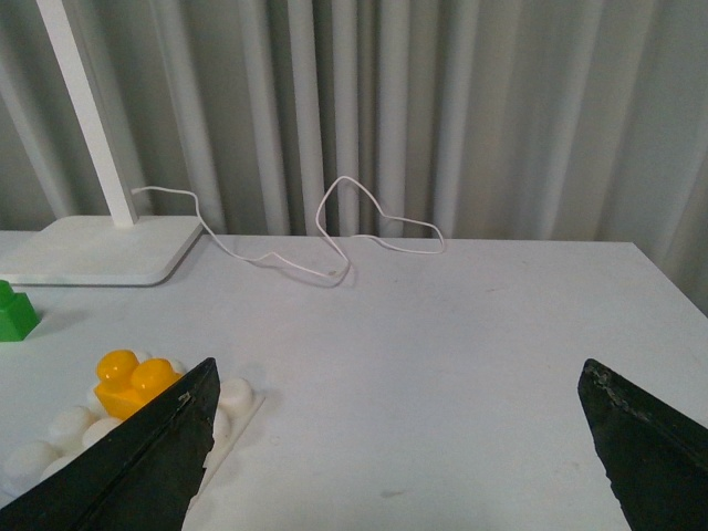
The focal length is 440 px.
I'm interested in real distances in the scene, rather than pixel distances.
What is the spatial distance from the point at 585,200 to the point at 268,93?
443 mm

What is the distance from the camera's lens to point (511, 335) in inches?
16.34

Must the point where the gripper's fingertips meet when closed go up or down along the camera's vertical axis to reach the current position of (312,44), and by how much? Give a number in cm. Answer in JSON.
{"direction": "up", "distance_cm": 28.2}

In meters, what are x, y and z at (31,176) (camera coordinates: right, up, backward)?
(-0.478, 0.140, -0.646)

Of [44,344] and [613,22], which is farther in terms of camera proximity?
[613,22]

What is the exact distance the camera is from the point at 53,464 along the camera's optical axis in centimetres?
28.1

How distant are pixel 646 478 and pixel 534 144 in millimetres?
557

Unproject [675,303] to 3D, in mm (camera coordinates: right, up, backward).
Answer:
(333, -34, -453)

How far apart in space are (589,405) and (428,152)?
52.1 centimetres

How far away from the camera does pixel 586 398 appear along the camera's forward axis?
9.6cm

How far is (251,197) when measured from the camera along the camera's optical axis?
64.1 cm

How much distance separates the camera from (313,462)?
30.5cm

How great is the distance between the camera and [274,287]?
1.626 ft

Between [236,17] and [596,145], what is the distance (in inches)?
18.61

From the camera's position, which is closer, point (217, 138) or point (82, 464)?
point (82, 464)

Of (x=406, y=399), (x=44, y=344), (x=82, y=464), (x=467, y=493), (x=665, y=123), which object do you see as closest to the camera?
(x=82, y=464)

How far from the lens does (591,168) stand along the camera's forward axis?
1.882 ft

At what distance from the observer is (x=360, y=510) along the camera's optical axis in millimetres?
276

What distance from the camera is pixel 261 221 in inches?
25.95

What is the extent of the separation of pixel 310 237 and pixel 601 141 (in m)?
0.394

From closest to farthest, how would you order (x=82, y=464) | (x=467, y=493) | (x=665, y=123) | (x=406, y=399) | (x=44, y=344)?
1. (x=82, y=464)
2. (x=467, y=493)
3. (x=406, y=399)
4. (x=44, y=344)
5. (x=665, y=123)

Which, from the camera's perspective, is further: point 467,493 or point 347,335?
point 347,335

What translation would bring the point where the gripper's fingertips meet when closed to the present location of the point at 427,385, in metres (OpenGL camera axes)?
(0.053, -0.072, -0.264)

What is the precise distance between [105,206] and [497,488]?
2.111 ft

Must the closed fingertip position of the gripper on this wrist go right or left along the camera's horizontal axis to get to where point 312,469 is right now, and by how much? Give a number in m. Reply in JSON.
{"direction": "left", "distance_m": 0.037}

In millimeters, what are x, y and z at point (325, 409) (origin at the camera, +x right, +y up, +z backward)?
(-22, -109, -345)

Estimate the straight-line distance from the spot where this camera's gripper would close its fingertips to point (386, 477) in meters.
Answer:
0.228
